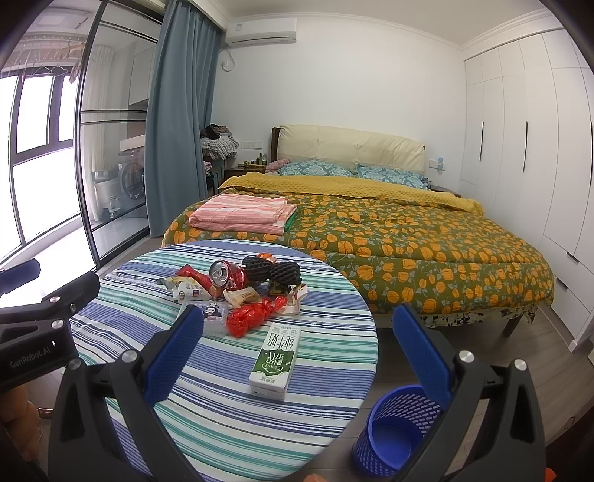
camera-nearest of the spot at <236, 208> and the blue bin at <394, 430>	the blue bin at <394, 430>
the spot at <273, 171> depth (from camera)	7.3 feet
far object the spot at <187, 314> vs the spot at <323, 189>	the spot at <323, 189>
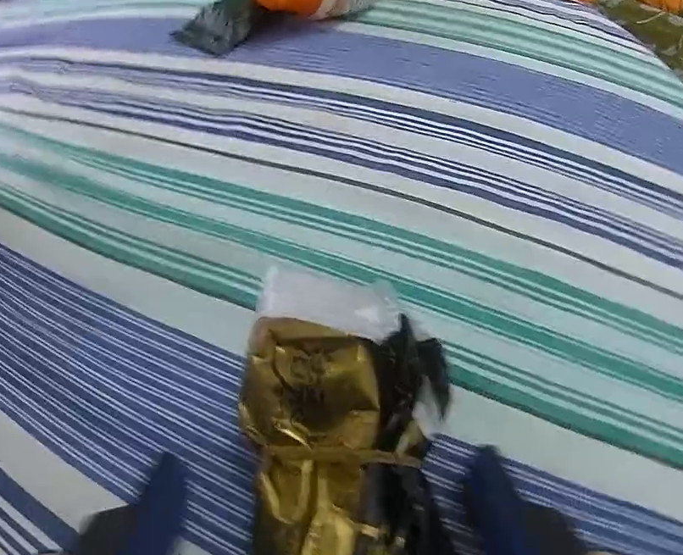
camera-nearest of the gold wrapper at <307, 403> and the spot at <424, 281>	the gold wrapper at <307, 403>
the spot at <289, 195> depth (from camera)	0.6 feet
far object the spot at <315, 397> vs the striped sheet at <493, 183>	the striped sheet at <493, 183>
